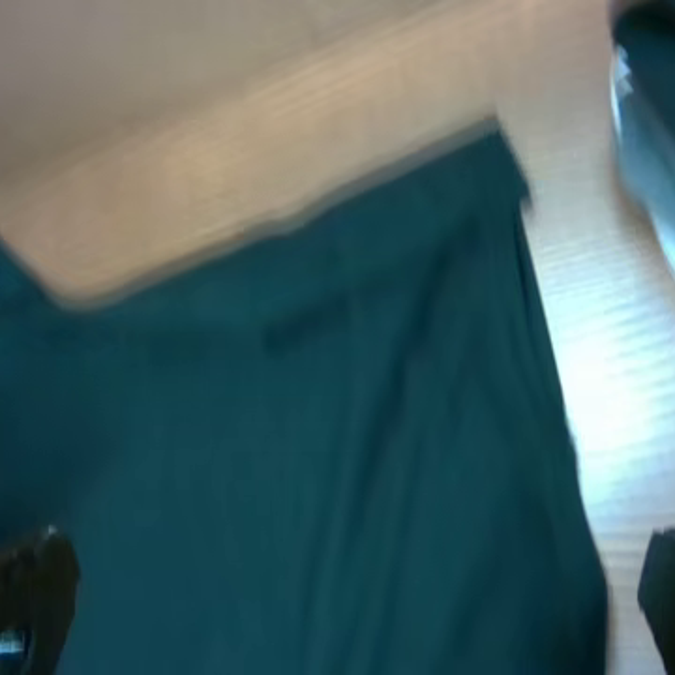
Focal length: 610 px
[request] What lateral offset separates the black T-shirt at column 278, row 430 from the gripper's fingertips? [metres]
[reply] My estimate is 0.057 metres left.
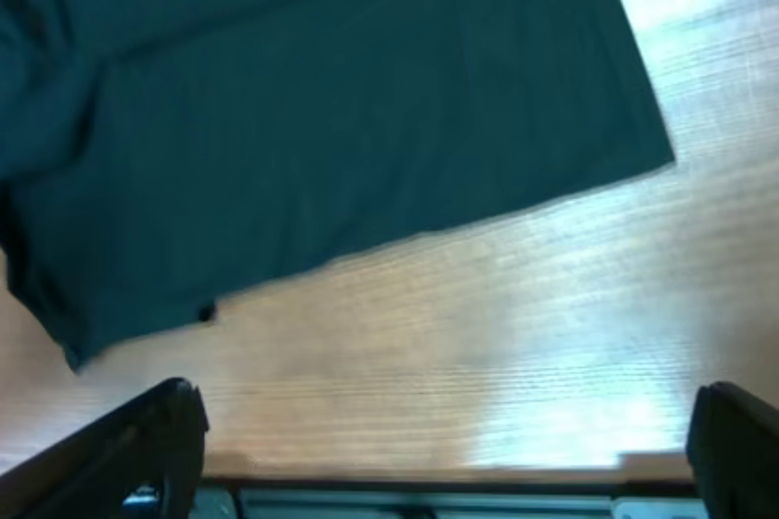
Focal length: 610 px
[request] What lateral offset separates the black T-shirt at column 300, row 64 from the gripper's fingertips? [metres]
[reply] My estimate is 0.113 metres left.
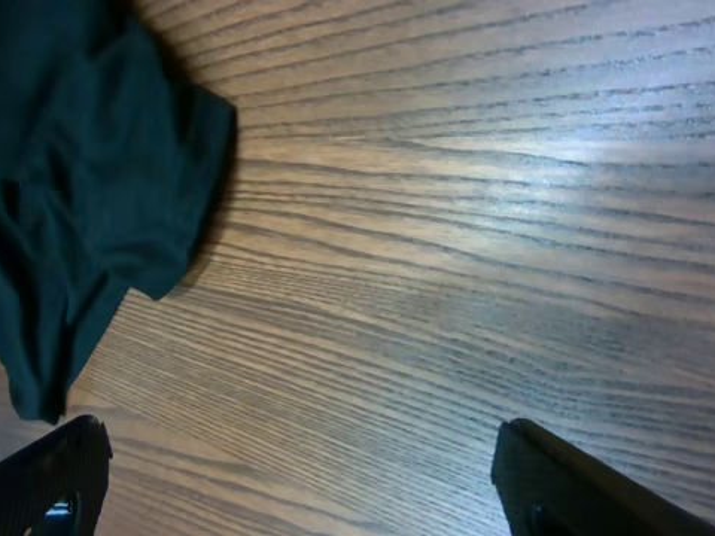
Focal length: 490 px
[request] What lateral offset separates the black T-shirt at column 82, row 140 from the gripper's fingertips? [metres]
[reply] My estimate is 0.118 metres left.
